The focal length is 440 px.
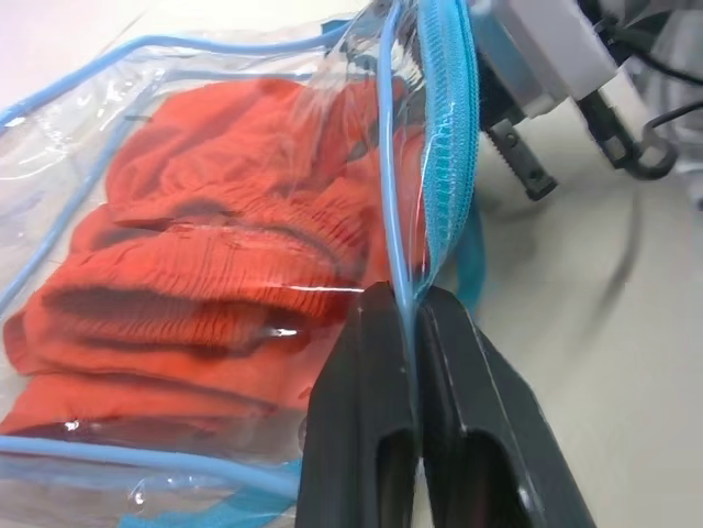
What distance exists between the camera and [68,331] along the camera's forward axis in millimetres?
141

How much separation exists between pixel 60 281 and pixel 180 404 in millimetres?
59

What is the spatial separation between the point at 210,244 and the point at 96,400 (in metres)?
0.061

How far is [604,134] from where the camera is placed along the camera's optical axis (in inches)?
6.18

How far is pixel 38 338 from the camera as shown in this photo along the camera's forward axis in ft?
0.468

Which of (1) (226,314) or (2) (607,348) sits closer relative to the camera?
(1) (226,314)

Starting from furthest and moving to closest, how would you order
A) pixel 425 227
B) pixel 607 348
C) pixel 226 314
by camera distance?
pixel 607 348
pixel 226 314
pixel 425 227

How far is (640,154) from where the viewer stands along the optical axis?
162 millimetres

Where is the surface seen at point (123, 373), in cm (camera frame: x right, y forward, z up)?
(-7.2, 13.5, -3.4)

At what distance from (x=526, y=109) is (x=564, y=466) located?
133 millimetres

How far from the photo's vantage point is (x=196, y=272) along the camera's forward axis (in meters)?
0.135

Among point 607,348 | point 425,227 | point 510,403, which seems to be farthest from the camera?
point 607,348

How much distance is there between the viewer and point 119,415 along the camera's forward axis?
0.136 m

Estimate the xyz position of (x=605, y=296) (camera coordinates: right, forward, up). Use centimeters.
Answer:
(12.3, 20.8, -1.5)

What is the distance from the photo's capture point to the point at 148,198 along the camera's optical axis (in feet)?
0.578

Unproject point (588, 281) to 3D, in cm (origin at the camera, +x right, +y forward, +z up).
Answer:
(11.7, 21.3, -0.8)

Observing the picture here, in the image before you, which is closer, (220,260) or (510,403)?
(510,403)

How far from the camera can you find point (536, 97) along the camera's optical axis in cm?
14.5

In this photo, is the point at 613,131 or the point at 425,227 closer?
the point at 425,227

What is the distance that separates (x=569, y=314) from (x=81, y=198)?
256mm

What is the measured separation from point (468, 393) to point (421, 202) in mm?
41

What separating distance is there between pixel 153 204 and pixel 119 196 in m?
0.026

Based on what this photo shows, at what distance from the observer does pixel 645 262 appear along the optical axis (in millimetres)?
223
